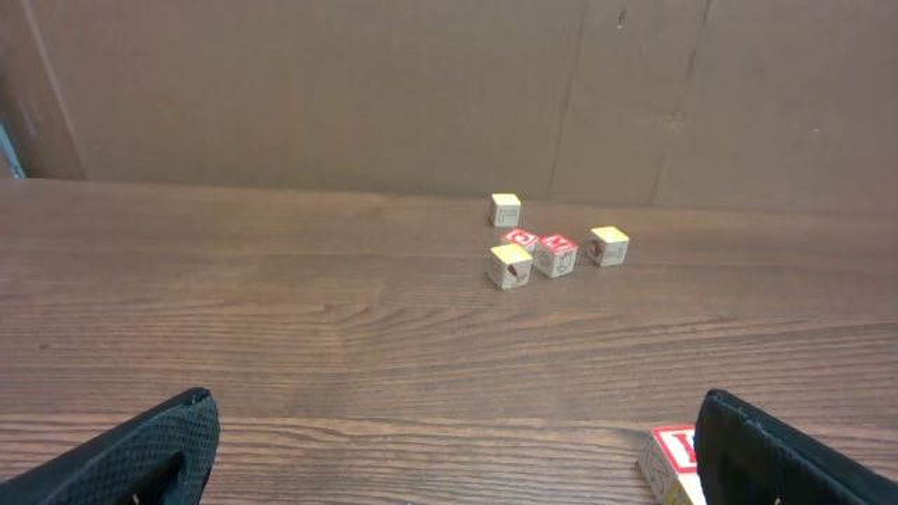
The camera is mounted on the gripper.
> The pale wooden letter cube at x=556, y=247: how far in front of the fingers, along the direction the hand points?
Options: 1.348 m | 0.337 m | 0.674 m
0.337 m
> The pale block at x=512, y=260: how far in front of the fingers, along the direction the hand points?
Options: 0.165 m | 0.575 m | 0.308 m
0.308 m
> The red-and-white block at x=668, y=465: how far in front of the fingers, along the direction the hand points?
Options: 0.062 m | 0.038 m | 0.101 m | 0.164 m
0.101 m
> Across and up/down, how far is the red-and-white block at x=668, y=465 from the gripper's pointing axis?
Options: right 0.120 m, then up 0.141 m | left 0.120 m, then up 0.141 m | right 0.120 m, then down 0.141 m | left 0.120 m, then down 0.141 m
right 0.120 m, then down 0.141 m
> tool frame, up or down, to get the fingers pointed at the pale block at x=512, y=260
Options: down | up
down
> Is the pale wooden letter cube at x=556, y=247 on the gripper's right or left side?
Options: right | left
right
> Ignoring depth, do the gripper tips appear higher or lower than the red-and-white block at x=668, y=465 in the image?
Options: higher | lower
higher
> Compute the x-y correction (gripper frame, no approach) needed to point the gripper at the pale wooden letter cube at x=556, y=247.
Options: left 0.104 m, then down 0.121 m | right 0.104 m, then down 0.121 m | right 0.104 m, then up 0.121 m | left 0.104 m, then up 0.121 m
right 0.104 m, then down 0.121 m
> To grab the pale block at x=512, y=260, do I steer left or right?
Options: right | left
right
